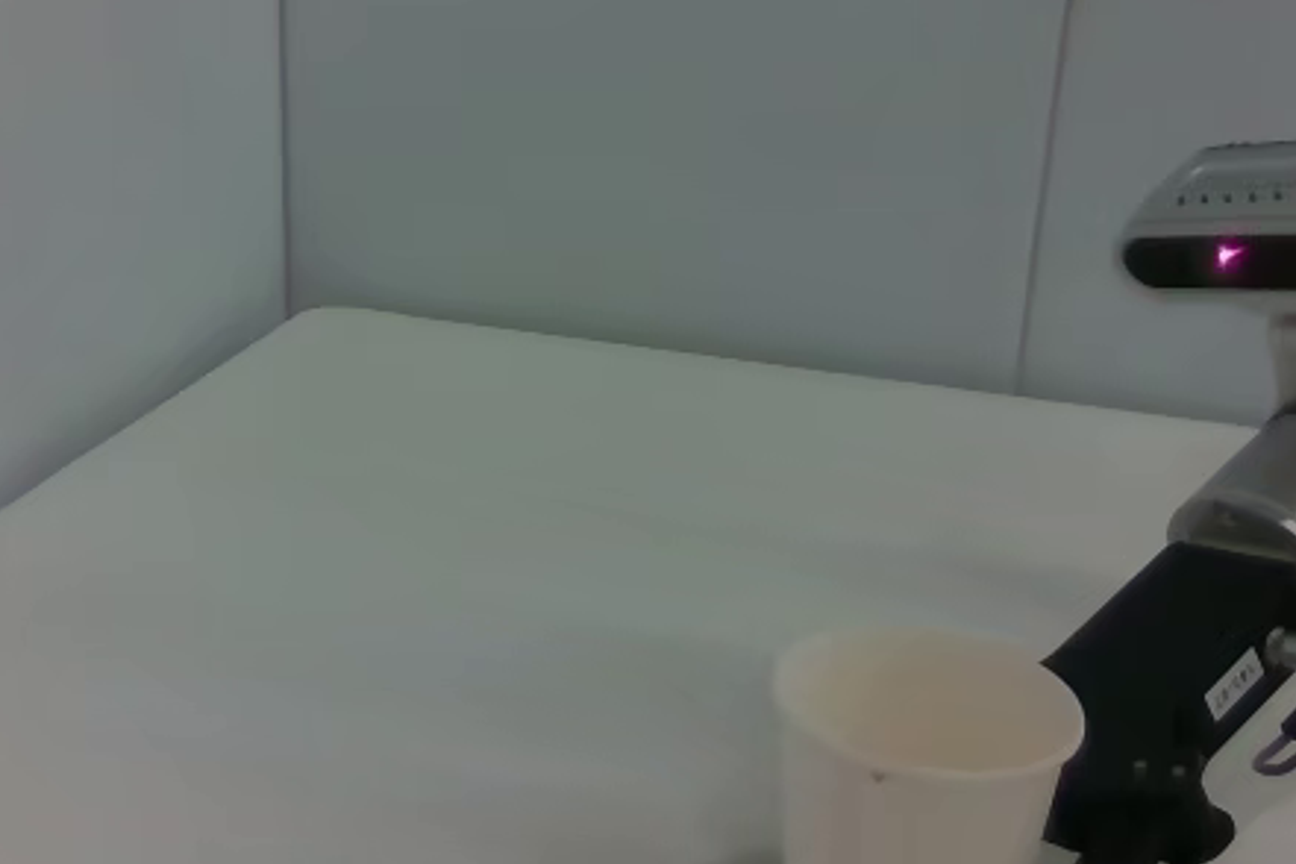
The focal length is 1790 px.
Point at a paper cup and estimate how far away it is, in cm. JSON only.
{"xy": [930, 862], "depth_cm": 42.7}
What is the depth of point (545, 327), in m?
0.972
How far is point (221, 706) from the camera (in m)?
0.580
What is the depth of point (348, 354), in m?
0.929
